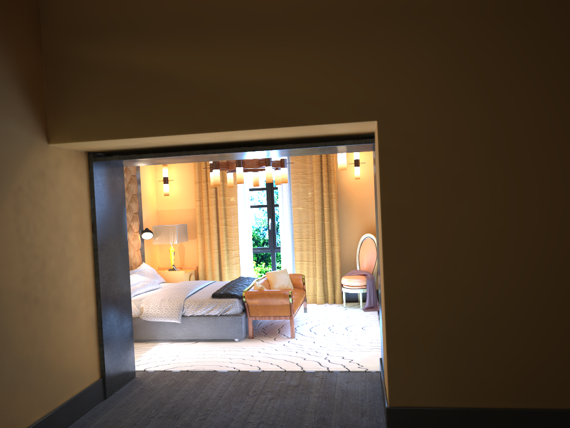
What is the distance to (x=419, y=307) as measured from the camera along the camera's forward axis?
343 cm

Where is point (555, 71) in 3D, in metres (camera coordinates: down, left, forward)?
(-1.00, -1.77, 3.23)

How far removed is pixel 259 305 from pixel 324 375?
64.0 inches

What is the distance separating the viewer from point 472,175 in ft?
10.9

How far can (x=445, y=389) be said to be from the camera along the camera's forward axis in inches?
135

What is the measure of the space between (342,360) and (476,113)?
293 cm

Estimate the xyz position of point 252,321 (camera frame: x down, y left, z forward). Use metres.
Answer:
(1.22, 0.41, 6.22)

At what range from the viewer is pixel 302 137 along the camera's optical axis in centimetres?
408

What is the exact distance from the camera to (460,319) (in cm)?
339

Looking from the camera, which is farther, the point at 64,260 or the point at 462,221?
the point at 64,260

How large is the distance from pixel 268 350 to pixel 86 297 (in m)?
2.24

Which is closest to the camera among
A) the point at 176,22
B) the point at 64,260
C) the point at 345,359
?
the point at 176,22

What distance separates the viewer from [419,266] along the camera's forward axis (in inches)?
134

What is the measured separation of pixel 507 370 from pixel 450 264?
2.65ft

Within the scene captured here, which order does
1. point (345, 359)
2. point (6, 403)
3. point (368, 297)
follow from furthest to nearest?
point (368, 297), point (345, 359), point (6, 403)

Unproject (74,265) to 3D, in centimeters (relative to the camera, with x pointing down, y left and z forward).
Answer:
(34, 173, 406)

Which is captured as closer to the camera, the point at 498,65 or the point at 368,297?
the point at 498,65

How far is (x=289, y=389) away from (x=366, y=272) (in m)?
3.62

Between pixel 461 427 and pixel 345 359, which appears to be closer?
pixel 461 427

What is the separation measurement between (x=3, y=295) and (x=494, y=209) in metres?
3.31

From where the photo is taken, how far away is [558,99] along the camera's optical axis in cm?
324

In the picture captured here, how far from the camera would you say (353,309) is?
7.63 metres

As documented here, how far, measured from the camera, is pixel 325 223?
808 centimetres
